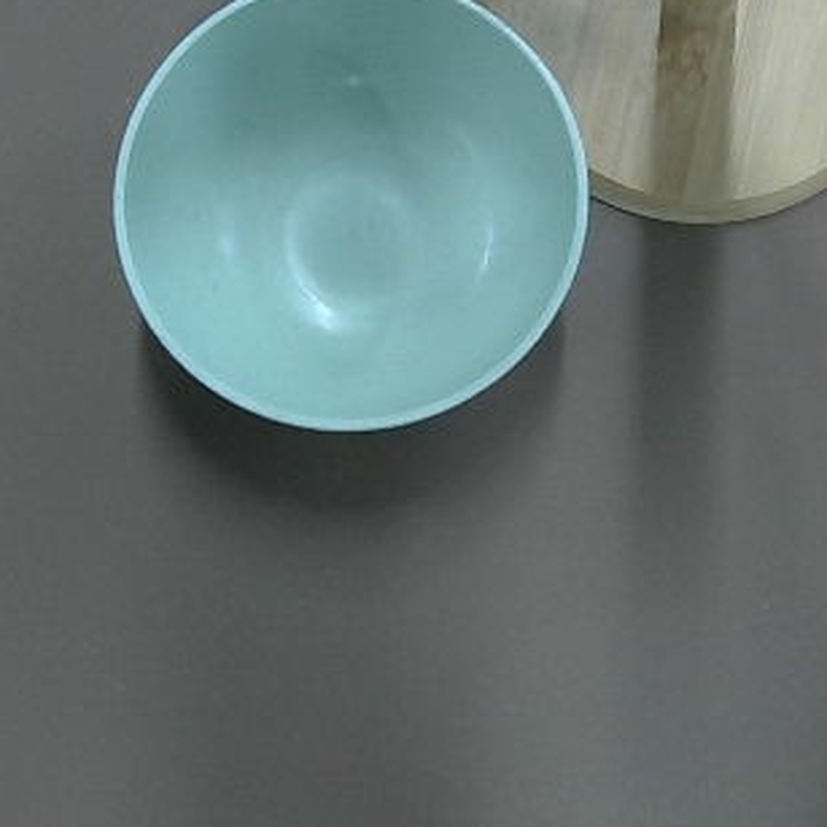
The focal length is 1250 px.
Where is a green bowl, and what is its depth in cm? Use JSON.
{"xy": [348, 192], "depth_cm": 39.9}
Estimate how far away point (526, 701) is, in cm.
38.1
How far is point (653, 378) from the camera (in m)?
0.397
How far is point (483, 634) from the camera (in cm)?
38.5
